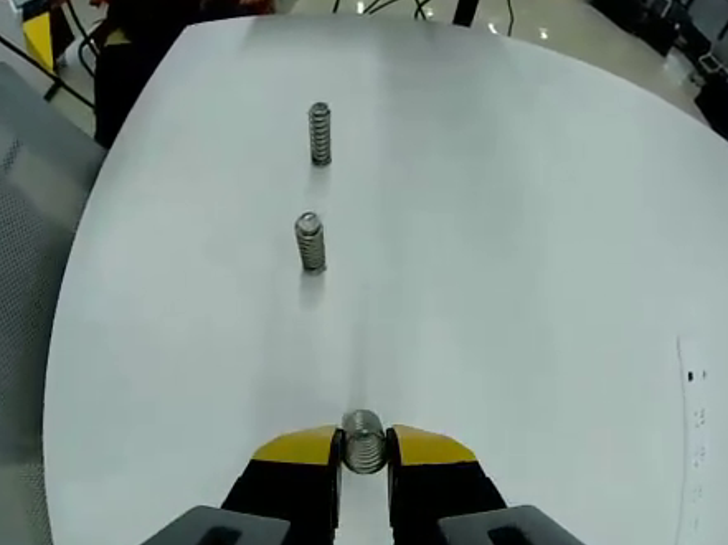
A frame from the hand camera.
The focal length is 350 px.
> Any idea how far the spot at [406, 450] is from the spring at pixel [362, 440]?
A: 0.5 inches B: 1.2 inches
B: 1.2 inches
> Does the spot at [189, 157] lie beyond 18 inches of the camera?
A: No B: Yes
A: No
> What's the straight distance from the spot at [307, 217] over to the spot at [570, 294]?
A: 8.3 inches B: 4.8 inches C: 14.1 inches
A: 8.3 inches
> Please determine how far apart the spot at [436, 70] and the spot at [187, 453] are.
A: 11.0 inches B: 25.5 inches C: 16.7 inches
C: 16.7 inches
> In terms of distance to the camera, which is greater: the spring at pixel [362, 440] or the spot at [307, 217]?
A: the spring at pixel [362, 440] B: the spot at [307, 217]
B: the spot at [307, 217]
> The spot at [436, 70] — depth?
A: 3.0 inches B: 13.4 inches C: 28.5 inches D: 6.3 inches
B: 13.4 inches
> I'd like the distance from the camera to the spot at [187, 453].
A: 1.8 inches B: 3.6 inches C: 7.1 inches
C: 7.1 inches
